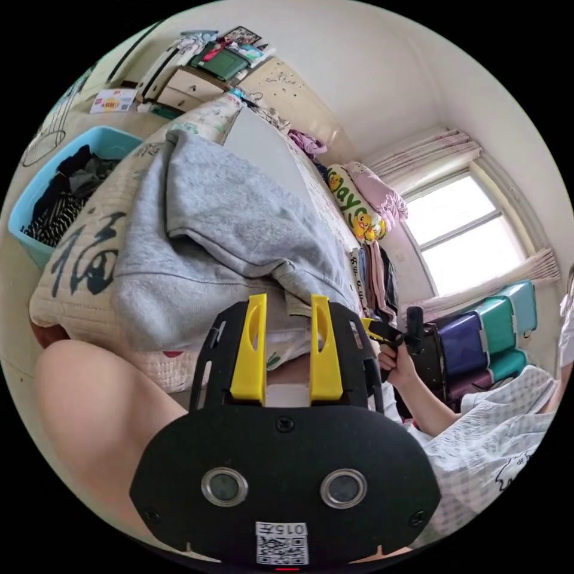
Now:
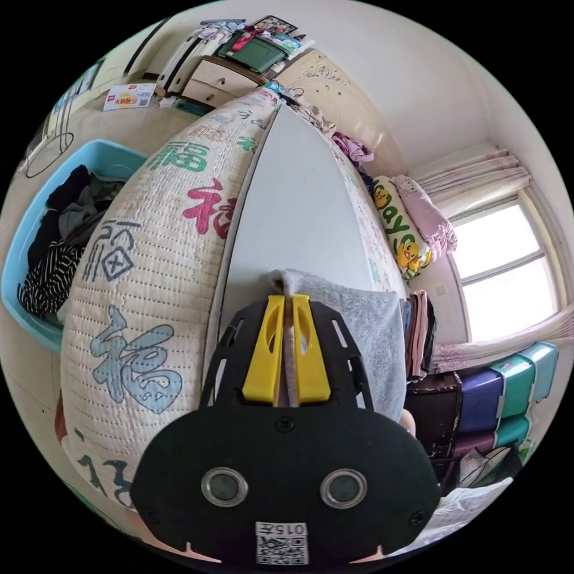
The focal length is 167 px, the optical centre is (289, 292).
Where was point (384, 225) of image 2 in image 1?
[338, 204]
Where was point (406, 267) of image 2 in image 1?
[363, 238]
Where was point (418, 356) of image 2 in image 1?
[380, 290]
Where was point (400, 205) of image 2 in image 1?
[351, 186]
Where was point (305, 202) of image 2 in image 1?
[260, 160]
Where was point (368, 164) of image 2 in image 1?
[321, 156]
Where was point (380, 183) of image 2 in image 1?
[333, 170]
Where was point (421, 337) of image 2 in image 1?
[379, 274]
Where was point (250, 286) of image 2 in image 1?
hidden
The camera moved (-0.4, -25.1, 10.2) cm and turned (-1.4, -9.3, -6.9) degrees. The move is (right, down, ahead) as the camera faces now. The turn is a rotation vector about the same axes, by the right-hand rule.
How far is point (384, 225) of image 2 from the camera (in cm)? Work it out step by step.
In image 1: (338, 204)
Lens distortion: too large to triangulate
Depth ≈ 132.9 cm
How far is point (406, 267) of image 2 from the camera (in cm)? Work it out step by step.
In image 1: (363, 238)
Lens distortion: too large to triangulate
Depth ≈ 128.7 cm
